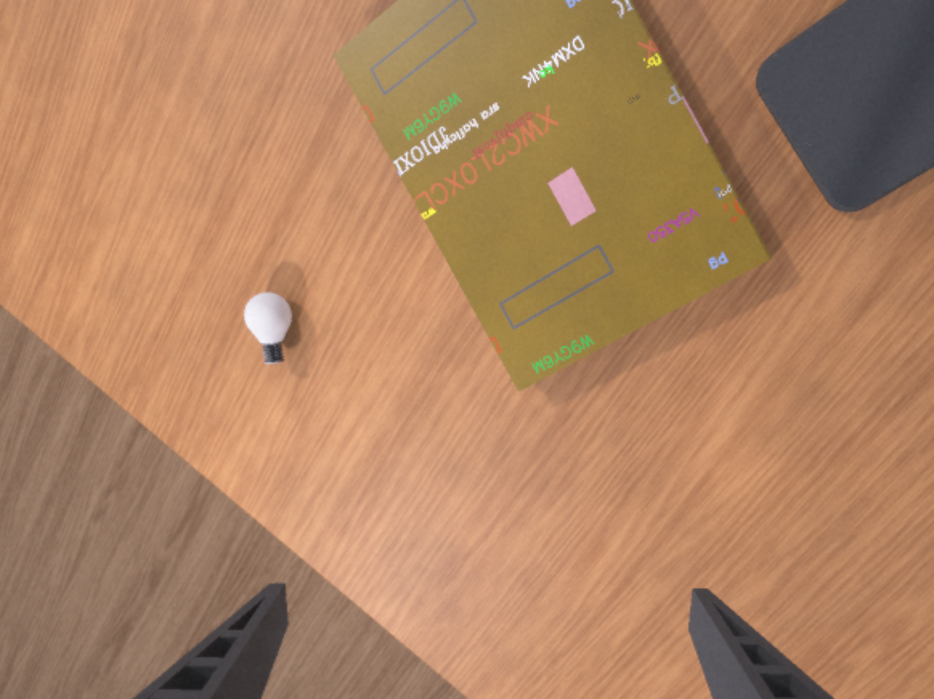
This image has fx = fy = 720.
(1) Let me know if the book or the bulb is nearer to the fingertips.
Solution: the book
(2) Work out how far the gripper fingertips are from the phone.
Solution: 0.278 meters
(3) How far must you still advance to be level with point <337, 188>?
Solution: 0.282 meters
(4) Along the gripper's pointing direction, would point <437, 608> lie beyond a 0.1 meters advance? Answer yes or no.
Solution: yes
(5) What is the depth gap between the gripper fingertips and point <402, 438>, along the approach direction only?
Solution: 0.260 meters
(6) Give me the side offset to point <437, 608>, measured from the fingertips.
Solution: 0.031 meters left
